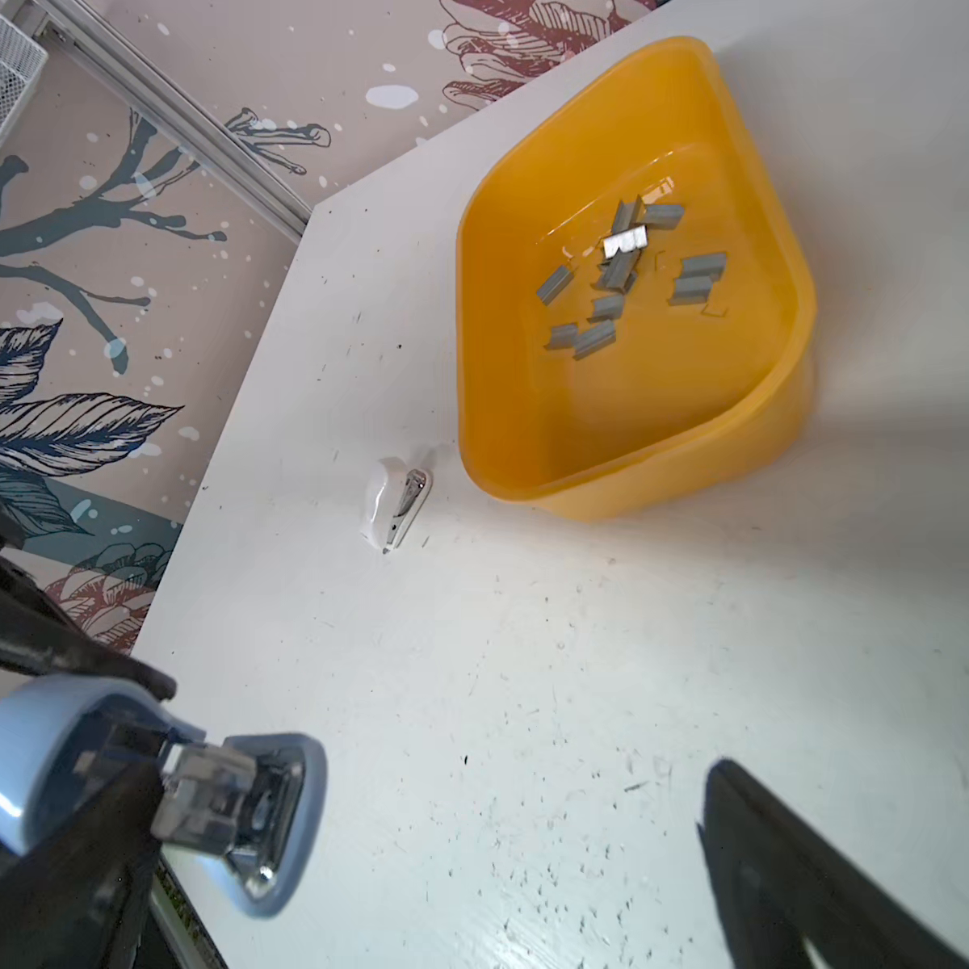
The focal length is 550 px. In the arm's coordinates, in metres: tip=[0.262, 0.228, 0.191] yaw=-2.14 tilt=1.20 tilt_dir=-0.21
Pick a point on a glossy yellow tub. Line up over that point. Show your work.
Glossy yellow tub: pixel (599, 435)
Spot straight below the gripper: (744, 826)
Error right in the picture ~ -0.019 m
Error up in the picture ~ 0.179 m
Picture right, in the arm's axes = (cos(yaw), sin(yaw)) = (cos(-2.14), sin(-2.14)) = (-0.539, -0.842)
Picture up, in the arm's axes = (-sin(yaw), cos(yaw)) = (0.842, -0.539)
Move = error right * picture right + error up * picture up = -0.019 * (-0.539, -0.842) + 0.179 * (0.842, -0.539) = (0.161, -0.080) m
Goal = tip + move = (0.262, 0.228) + (0.161, -0.080) = (0.423, 0.148) m
Length of the move = sqrt(0.161**2 + (-0.080)**2) = 0.180 m
Lined up already (within 0.02 m)? 0.180 >= 0.02, so no
